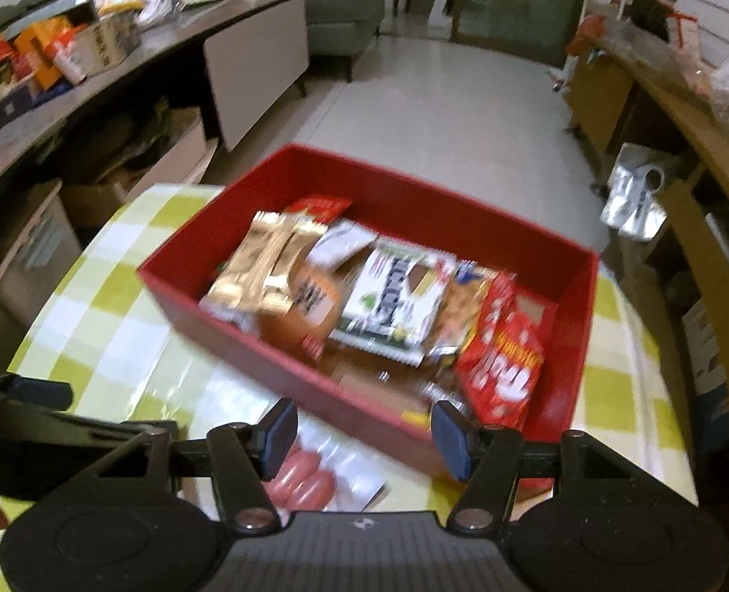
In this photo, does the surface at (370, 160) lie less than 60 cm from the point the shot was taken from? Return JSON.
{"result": false}

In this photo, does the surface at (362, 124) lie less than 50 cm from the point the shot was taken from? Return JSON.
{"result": false}

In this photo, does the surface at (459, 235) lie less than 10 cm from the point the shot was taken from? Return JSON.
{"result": false}

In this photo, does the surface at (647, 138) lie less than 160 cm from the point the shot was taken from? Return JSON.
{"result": true}

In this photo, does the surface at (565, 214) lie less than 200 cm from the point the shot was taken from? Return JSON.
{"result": true}

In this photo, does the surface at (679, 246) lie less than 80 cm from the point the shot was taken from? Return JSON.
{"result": true}

